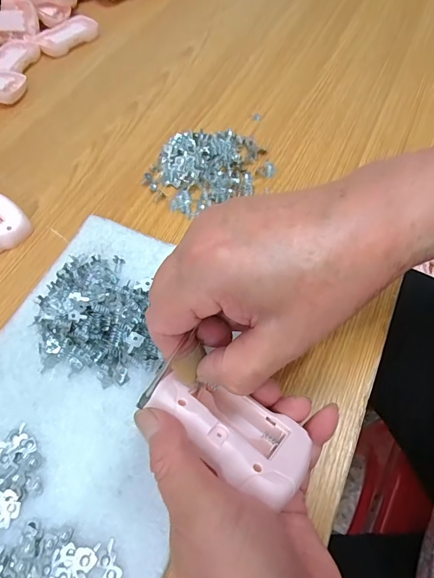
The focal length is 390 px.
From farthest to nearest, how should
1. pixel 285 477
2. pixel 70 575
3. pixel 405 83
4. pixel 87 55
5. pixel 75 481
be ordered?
pixel 87 55 > pixel 405 83 > pixel 75 481 > pixel 70 575 > pixel 285 477

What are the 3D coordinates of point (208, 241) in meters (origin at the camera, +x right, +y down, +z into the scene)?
(-0.004, -0.020, 0.164)

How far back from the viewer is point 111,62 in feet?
1.777

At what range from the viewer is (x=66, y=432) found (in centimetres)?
25.6

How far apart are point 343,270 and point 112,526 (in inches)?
7.67

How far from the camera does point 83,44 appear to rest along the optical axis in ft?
1.875

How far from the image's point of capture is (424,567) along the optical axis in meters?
0.281

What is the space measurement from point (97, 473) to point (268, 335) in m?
0.153

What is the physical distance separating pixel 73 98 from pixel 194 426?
472mm

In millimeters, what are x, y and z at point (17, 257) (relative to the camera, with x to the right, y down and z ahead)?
(-184, -29, 355)

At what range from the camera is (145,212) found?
0.372 metres

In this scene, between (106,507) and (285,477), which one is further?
(106,507)

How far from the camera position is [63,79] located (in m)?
0.523

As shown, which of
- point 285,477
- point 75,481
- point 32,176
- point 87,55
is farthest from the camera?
point 87,55

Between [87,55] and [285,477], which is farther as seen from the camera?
[87,55]

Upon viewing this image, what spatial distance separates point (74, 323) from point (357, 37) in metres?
0.504

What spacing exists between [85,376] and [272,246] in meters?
0.181

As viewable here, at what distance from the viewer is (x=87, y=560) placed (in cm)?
21.4

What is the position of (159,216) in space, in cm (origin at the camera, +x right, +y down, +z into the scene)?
(-5.5, -7.0, 36.9)

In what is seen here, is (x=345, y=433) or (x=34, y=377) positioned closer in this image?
(x=345, y=433)

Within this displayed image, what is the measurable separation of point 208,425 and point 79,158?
13.52 inches

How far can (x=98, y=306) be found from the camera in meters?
0.281

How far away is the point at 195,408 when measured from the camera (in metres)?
0.197
